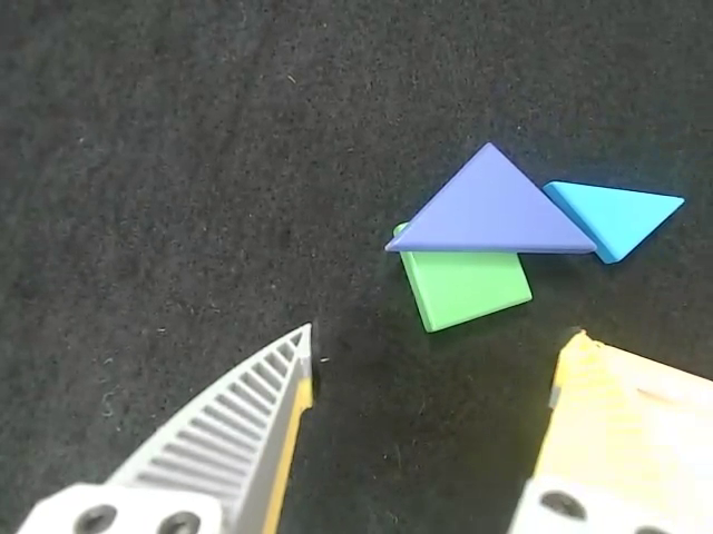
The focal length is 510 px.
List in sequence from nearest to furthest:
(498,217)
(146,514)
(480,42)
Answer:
(146,514) < (498,217) < (480,42)

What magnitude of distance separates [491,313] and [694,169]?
0.094 meters

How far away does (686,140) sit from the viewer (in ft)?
0.594

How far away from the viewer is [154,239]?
159 mm

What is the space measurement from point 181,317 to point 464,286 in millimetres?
88

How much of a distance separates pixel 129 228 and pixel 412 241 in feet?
0.288

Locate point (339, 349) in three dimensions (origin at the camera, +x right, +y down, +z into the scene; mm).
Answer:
(-2, 28, 159)

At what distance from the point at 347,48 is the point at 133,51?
0.071m

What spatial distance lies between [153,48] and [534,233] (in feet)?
0.446

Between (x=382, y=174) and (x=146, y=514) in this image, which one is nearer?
(x=146, y=514)

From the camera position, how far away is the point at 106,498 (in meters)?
0.073

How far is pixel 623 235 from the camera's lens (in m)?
0.165

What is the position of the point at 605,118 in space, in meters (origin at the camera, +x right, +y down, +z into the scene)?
(0.092, -0.050, 0.179)

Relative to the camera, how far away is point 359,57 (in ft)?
0.572

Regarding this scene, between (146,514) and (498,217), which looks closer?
(146,514)

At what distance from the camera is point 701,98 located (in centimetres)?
18.4

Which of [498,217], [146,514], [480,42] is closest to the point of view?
[146,514]

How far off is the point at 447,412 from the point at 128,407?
0.097 meters

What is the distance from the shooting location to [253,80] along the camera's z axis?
0.170m

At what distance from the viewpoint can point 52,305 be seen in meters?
0.154

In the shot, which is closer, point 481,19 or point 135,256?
point 135,256

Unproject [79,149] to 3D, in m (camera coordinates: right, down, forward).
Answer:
(-0.084, -0.035, 0.161)

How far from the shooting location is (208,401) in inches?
4.02
